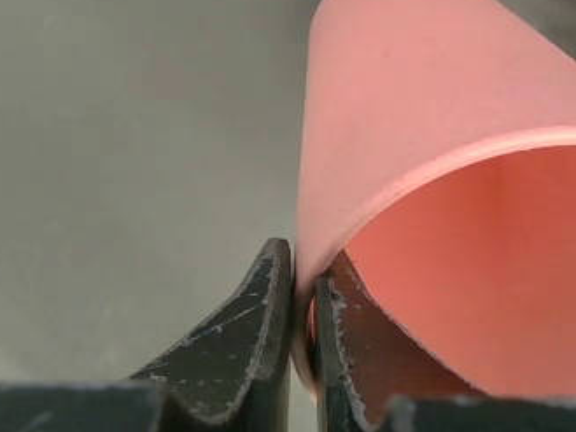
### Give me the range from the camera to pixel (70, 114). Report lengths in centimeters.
29.1 cm

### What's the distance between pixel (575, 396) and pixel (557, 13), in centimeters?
16.8 cm

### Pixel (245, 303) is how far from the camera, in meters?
0.105 m

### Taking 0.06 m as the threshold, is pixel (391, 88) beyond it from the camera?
yep

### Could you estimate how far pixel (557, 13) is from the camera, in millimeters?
259 mm

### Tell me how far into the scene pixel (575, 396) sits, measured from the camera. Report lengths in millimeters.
150 mm

